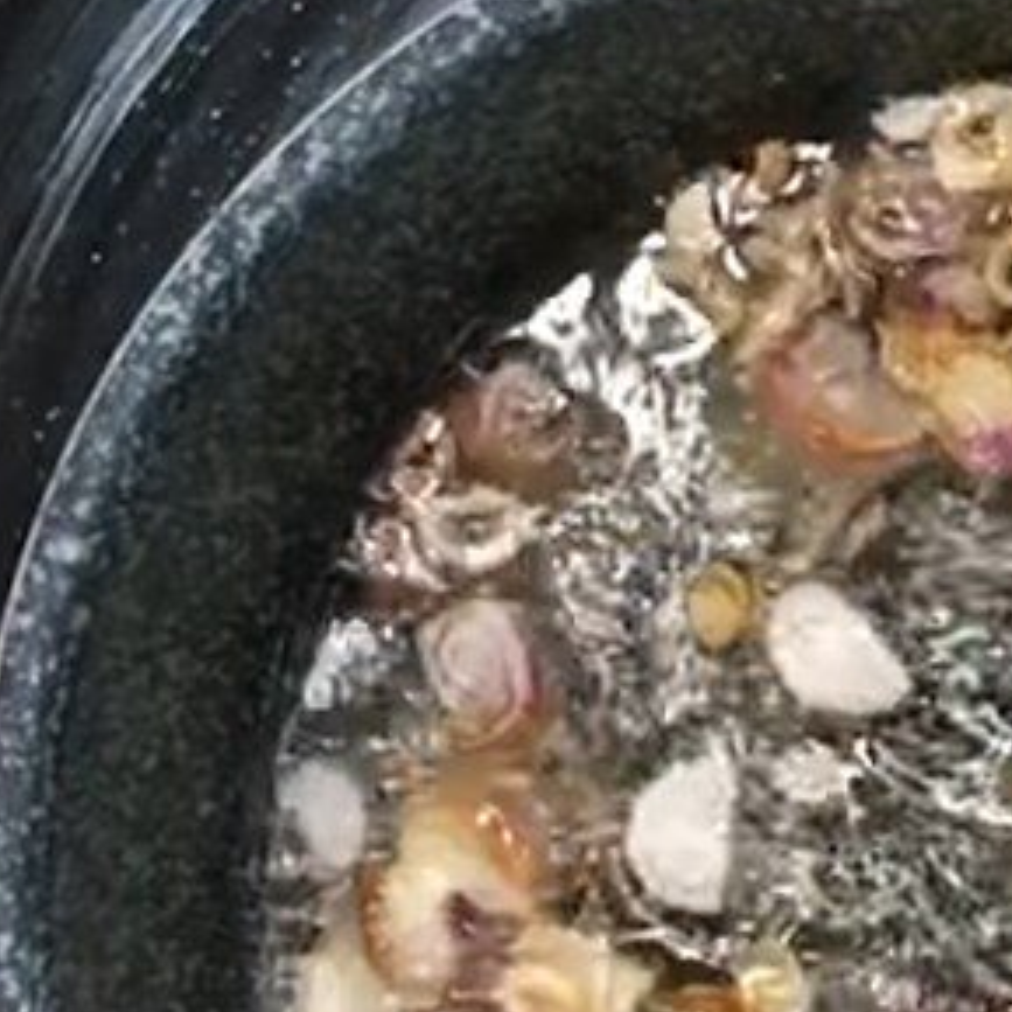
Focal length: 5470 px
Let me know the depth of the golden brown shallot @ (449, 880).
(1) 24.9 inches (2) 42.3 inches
1

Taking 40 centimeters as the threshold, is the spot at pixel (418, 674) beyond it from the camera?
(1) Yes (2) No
1

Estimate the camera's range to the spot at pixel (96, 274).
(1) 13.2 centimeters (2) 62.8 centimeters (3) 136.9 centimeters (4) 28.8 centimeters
2

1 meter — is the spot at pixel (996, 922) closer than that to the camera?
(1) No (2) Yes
2

